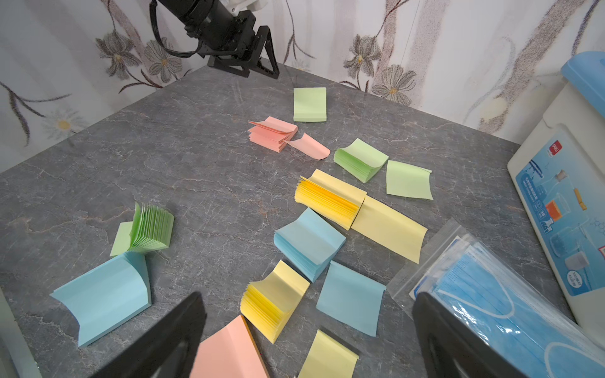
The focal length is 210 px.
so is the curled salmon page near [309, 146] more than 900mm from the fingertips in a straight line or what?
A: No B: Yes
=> A
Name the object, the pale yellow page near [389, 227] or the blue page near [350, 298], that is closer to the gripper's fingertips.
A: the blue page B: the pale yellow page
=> A
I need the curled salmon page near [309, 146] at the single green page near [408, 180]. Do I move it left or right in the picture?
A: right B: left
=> A
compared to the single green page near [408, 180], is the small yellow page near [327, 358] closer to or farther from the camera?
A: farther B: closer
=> B
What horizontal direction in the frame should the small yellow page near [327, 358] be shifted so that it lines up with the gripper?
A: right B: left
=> B
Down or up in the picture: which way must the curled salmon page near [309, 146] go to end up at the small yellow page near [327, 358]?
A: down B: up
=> A
